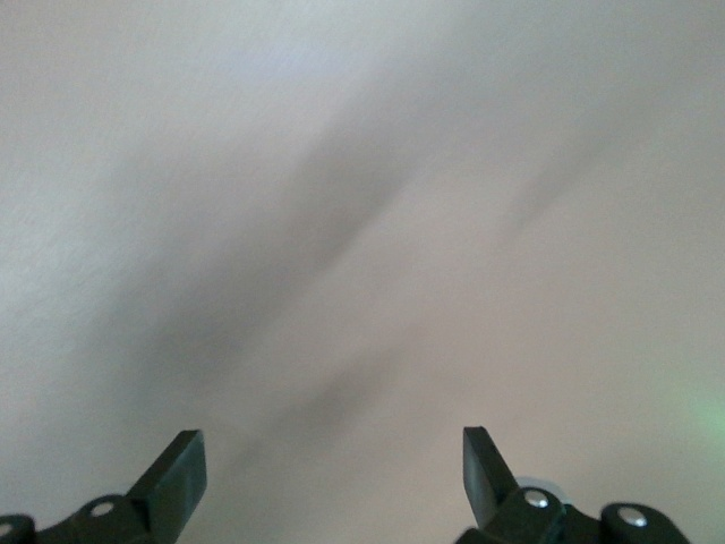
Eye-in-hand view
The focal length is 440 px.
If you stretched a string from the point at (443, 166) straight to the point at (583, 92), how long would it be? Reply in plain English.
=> My estimate is 0.083 m.
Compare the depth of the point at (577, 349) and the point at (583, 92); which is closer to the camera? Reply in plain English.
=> The nearer one is the point at (583, 92).
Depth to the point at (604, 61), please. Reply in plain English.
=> Around 0.222 m.
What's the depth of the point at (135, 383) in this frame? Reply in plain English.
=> That's 0.238 m.
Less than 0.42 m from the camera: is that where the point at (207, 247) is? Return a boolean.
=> true
